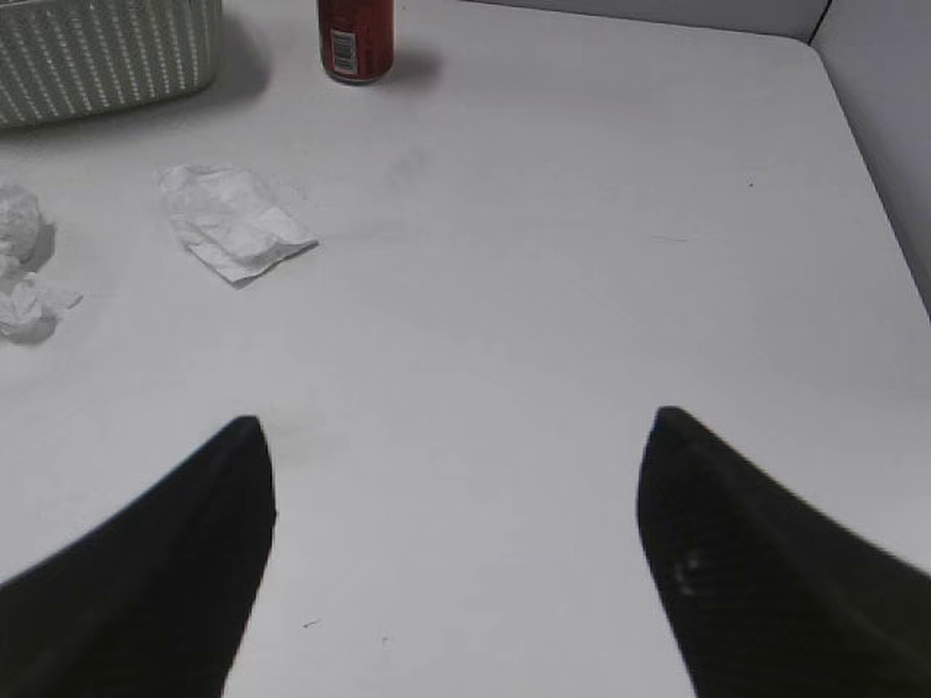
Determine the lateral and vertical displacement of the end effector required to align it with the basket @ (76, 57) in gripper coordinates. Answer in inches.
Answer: You'd move 8.8 in to the left and 1.5 in up.
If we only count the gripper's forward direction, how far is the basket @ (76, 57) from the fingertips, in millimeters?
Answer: Approximately 366 mm.
